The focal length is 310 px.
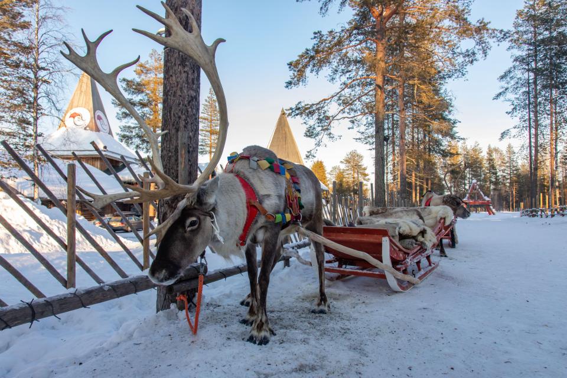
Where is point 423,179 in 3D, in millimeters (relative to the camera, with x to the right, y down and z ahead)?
(10329, -721, 22875)

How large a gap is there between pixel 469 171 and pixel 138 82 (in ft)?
192

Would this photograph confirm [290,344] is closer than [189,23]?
Yes

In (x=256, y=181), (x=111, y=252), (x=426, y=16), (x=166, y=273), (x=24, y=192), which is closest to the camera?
(x=166, y=273)

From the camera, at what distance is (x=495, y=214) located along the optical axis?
30578mm

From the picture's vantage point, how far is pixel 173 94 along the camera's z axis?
3.45 metres

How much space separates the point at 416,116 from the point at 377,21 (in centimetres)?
571

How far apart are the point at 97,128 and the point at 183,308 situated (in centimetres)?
2657

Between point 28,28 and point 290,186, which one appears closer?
point 290,186

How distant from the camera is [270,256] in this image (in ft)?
9.86

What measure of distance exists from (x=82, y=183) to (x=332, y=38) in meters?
12.0

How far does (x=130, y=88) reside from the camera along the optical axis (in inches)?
963

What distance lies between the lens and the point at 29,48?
37.2ft

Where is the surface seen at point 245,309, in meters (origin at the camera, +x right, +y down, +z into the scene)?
(-0.45, 1.43, 3.67)

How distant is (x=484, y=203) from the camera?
31391mm

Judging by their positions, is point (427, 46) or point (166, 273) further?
point (427, 46)

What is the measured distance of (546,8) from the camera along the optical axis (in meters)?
21.4

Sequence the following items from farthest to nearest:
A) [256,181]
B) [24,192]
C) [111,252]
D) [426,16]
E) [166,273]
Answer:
[24,192], [426,16], [111,252], [256,181], [166,273]

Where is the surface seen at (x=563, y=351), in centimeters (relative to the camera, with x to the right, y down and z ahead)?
(228, 132, 252)

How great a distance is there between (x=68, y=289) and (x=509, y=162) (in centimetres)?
7487

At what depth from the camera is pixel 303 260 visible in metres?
4.73

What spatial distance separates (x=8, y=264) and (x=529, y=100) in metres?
30.4

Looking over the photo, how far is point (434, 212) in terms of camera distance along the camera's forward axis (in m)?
6.84
